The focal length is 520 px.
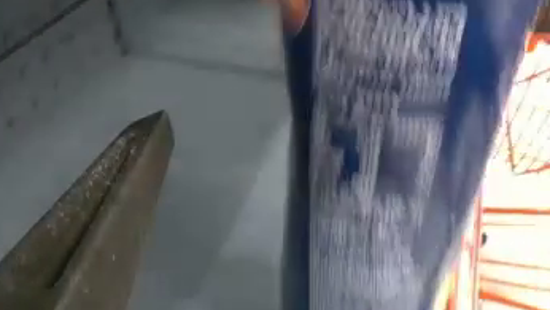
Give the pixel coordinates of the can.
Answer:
(382, 185)

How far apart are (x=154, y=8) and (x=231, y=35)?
0.08m

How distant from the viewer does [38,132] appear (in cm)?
39.7

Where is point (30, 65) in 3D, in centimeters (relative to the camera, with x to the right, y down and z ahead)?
(-16.8, -6.2, 38.2)

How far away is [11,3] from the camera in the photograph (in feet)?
1.18

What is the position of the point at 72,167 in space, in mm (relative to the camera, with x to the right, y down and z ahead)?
(-138, 9, 375)

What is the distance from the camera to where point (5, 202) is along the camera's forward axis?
0.35 metres

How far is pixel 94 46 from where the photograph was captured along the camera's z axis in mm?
449

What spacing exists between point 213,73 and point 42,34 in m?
0.14

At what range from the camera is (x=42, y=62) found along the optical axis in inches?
15.42

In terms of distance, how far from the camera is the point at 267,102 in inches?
17.14

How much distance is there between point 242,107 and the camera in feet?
1.41

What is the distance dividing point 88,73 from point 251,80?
0.13 meters

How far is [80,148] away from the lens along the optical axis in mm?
391
